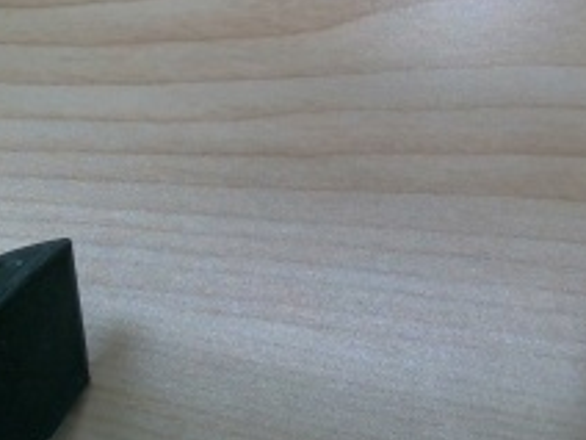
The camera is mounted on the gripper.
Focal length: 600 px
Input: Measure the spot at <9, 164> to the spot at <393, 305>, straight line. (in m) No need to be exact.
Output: About 0.08 meters.
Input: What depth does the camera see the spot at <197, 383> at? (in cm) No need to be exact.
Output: About 9 centimeters.
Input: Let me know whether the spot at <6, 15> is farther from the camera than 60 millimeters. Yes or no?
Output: Yes.
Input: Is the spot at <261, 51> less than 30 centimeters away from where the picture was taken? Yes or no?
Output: Yes.
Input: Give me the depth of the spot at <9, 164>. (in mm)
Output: About 115 millimeters.
